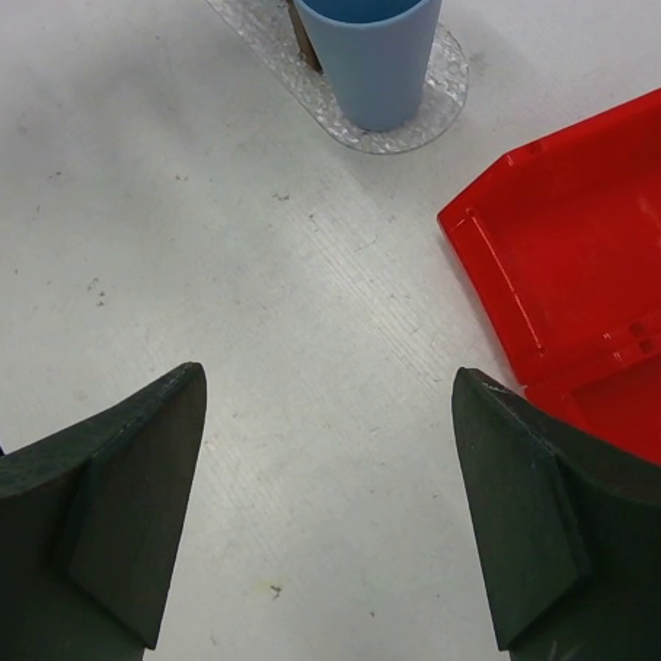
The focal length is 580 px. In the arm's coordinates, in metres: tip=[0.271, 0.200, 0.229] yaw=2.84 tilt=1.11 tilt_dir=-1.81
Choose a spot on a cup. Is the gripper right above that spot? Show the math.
Cup: pixel (370, 35)
Where the gripper would land: (373, 423)
Gap right in the image ≈ 0.007 m
Gap up in the image ≈ 0.189 m
Image right, in the arm's axes = (cos(yaw), sin(yaw)) = (cos(2.84), sin(2.84)) = (-0.955, 0.297)
Image up, in the arm's axes = (-sin(yaw), cos(yaw)) = (-0.297, -0.955)
Move = gap right × image right + gap up × image up = 0.007 × (-0.955, 0.297) + 0.189 × (-0.297, -0.955) = (-0.063, -0.178) m
New position = tip + move = (0.271, 0.200) + (-0.063, -0.178) = (0.208, 0.022) m
Distance to move = √((-0.063)² + (-0.178)²) = 0.189 m
Lined up (within 0.02 m)? 0.189 ≥ 0.02, so no
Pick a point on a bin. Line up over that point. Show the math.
Bin: pixel (632, 268)
Where the gripper would land: (373, 423)
Gap right in the image ≈ 0.170 m
Gap up in the image ≈ 0.099 m
Image right, in the arm's axes = (cos(yaw), sin(yaw)) = (cos(2.84), sin(2.84)) = (-0.955, 0.297)
Image up, in the arm's axes = (-sin(yaw), cos(yaw)) = (-0.297, -0.955)
Move = gap right × image right + gap up × image up = 0.170 × (-0.955, 0.297) + 0.099 × (-0.297, -0.955) = (-0.192, -0.044) m
New position = tip + move = (0.271, 0.200) + (-0.192, -0.044) = (0.079, 0.156) m
Distance to move = √((-0.192)² + (-0.044)²) = 0.197 m
Lined up already (within 0.02 m)? 0.197 ≥ 0.02, so no
